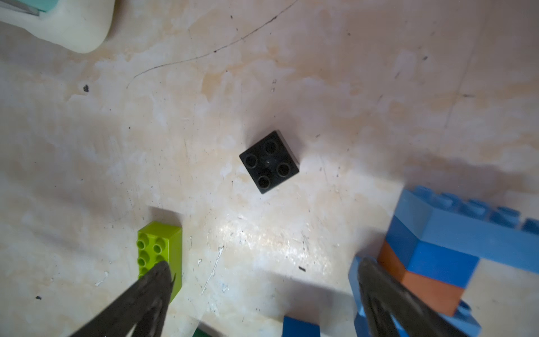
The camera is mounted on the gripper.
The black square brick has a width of 3.3 cm.
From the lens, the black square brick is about 13.1 cm away.
